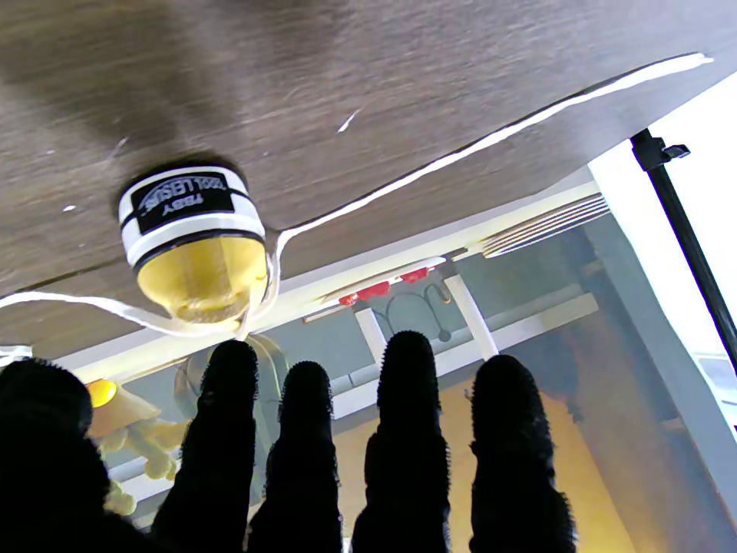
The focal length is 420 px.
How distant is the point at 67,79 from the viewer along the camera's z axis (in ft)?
0.346

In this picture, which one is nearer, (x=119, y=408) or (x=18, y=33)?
(x=18, y=33)

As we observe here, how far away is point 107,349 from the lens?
379mm

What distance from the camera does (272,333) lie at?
41.6 cm

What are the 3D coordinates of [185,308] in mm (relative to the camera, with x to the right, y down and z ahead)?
(-73, 13, 159)

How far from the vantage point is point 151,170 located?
16.1cm

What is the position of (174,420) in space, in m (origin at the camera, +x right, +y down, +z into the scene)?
(-0.189, 0.141, 0.381)

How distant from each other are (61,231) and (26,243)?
1.7 centimetres

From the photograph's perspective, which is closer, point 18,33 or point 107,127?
point 18,33

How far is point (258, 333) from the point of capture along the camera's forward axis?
0.414m

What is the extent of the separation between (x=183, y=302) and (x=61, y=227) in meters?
0.072

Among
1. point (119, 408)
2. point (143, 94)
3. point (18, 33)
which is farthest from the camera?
point (119, 408)

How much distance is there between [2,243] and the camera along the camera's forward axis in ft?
0.529

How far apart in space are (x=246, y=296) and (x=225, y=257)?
0.019 meters

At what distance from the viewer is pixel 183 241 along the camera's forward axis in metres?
0.156

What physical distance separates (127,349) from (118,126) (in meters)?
0.319

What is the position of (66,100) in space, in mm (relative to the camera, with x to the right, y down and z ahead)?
(-87, -51, 112)

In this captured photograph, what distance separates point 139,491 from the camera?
1.193 ft

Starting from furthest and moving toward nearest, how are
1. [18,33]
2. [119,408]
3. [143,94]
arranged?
[119,408] > [143,94] > [18,33]

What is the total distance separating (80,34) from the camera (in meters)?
0.096

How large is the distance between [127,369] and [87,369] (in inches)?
1.54
